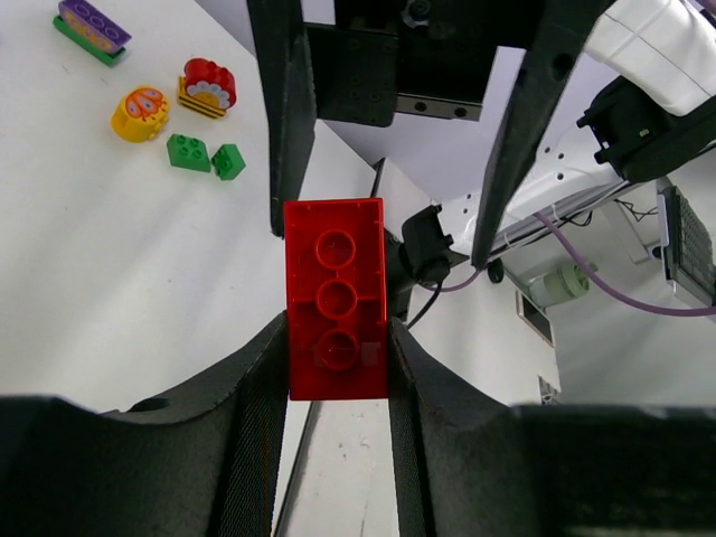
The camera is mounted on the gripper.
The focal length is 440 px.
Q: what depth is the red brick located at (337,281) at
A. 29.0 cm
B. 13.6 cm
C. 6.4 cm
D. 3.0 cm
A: B. 13.6 cm
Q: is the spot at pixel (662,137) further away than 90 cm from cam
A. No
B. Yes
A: A. No
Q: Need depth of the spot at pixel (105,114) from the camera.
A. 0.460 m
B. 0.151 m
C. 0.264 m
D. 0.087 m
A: A. 0.460 m
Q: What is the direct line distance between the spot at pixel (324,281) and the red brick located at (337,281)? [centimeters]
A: 0.5 cm
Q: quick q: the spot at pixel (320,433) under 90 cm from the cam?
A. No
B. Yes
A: B. Yes
